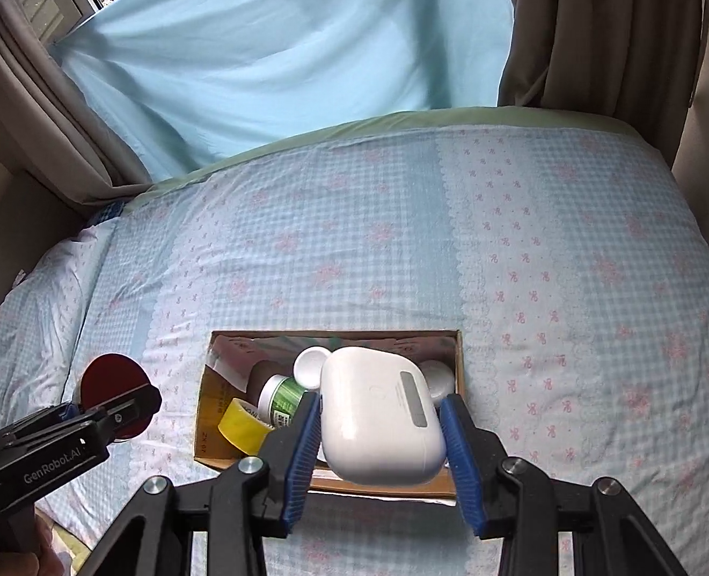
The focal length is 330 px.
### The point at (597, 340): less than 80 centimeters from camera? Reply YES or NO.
YES

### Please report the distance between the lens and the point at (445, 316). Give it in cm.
42.7 centimeters

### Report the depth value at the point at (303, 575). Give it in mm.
303 millimeters

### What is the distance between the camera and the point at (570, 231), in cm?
42.6 centimeters

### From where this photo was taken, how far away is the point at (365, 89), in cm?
81.8 centimeters

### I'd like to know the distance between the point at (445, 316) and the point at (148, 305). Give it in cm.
61.4 centimeters

